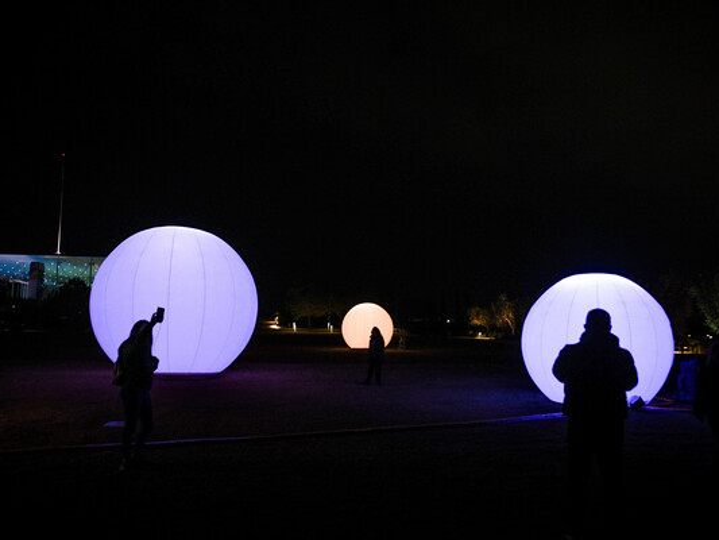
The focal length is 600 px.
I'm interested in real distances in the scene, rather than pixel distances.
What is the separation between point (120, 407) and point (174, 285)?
386cm

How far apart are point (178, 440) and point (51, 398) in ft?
17.1

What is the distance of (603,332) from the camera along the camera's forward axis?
4.81m

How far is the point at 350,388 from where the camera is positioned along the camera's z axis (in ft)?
46.4

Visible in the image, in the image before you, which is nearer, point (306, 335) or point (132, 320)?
point (132, 320)

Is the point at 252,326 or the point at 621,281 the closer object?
the point at 621,281

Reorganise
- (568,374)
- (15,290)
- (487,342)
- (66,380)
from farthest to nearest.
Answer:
(15,290) > (487,342) > (66,380) > (568,374)

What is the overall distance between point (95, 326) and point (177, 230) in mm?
3184

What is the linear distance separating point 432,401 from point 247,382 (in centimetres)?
508

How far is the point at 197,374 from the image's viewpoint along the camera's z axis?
15.5m

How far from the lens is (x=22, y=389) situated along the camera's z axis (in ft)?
42.0

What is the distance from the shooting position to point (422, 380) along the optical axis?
16307 mm

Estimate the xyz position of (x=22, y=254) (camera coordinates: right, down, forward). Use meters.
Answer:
(-31.01, -1.43, 55.04)

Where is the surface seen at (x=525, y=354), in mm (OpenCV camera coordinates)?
(3469, 1763, 12481)

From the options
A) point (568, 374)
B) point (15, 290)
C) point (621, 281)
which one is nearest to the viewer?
point (568, 374)

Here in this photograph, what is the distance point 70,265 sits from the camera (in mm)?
65169

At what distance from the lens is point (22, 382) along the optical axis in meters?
14.0

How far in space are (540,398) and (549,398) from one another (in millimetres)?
576

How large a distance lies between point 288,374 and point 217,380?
7.88 ft

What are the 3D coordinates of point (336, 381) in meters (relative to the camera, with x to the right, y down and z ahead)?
(-0.60, 2.92, 15.70)

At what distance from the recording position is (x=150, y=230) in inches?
595

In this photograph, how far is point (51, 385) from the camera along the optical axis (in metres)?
13.6
